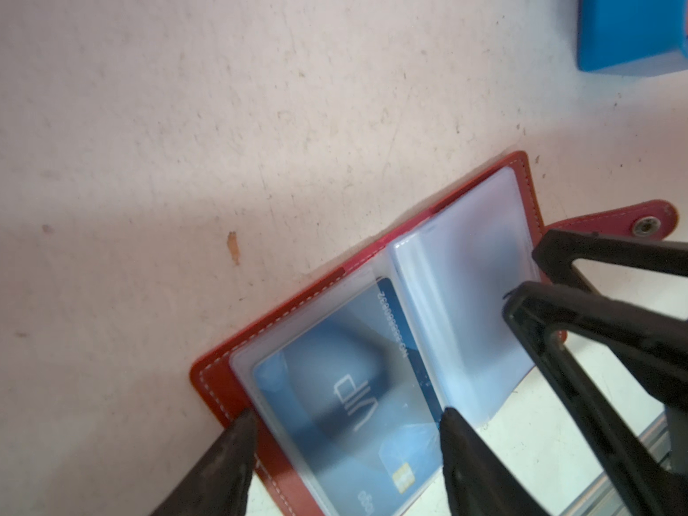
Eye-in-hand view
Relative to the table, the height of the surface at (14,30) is 0 cm.
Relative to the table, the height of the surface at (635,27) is 2 cm.
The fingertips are 2 cm off the table.
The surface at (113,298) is 0 cm above the table.
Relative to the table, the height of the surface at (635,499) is 7 cm.
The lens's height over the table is 10 cm.
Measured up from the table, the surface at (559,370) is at 5 cm.
